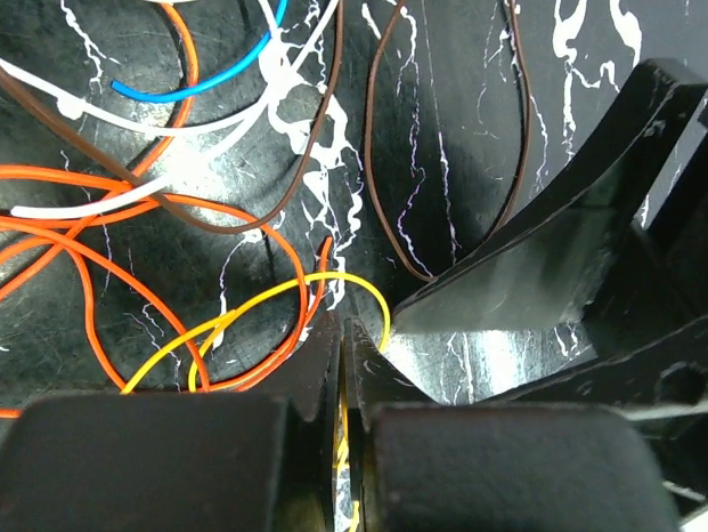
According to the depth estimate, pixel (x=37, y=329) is 0.116 m from the camera.
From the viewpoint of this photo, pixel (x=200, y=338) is 0.140 m away.
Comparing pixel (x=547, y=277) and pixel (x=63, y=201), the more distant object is pixel (x=547, y=277).
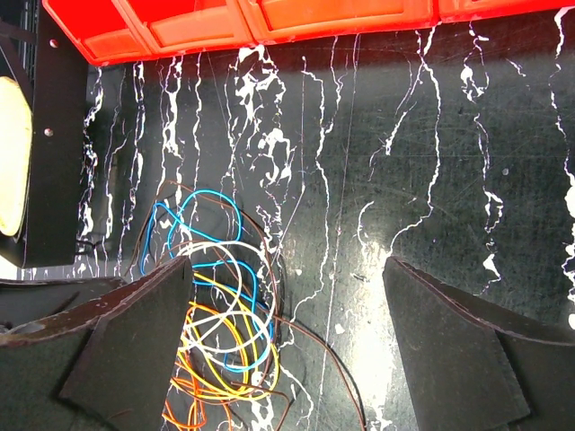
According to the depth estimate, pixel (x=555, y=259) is 0.170 m from the camera.
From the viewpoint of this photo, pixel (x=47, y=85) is 0.371 m away.
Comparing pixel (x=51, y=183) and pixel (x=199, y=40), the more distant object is pixel (x=51, y=183).
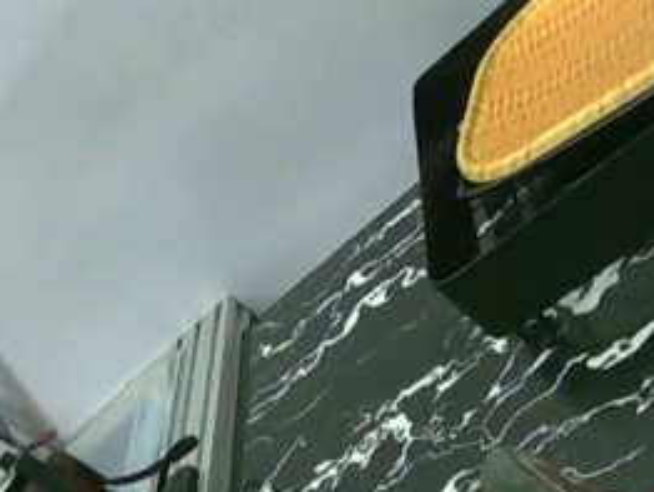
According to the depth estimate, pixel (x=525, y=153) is 0.572 m from the camera.
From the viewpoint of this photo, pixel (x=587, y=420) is 0.488 m away.
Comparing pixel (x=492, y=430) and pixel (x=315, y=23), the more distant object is pixel (x=315, y=23).
